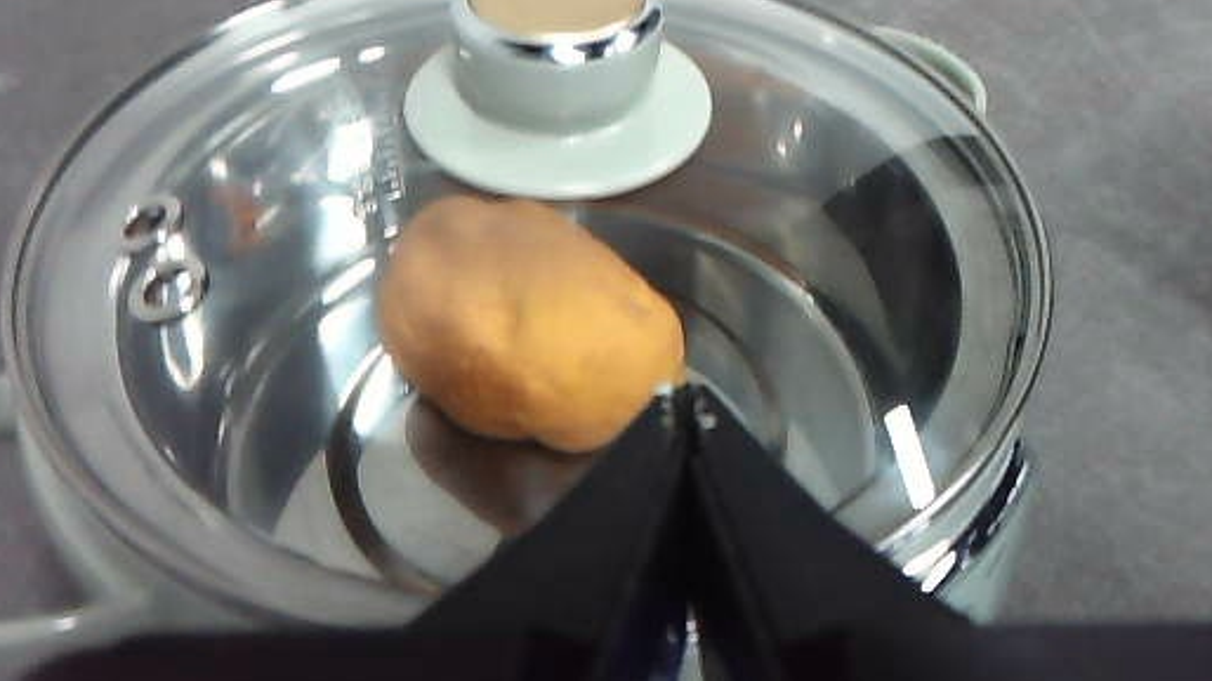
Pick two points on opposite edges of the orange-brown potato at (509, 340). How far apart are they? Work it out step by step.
Real size ≈ 6.4 cm
Edges: (444, 413), (599, 241)
Apparent size = √((599 − 444)² + (413 − 241)²) = 232 px
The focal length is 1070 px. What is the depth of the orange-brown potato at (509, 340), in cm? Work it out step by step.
Distance from the camera = focal length × real size / apparent size = 1070 × 6.4 / 232 = 29.5 cm
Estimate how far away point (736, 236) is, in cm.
34.8
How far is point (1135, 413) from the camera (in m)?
0.396
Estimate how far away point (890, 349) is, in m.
0.312
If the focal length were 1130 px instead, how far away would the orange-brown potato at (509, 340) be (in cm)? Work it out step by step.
Distance from the camera = focal length × real size / apparent size = 1130 × 6.4 / 232 = 31.2 cm
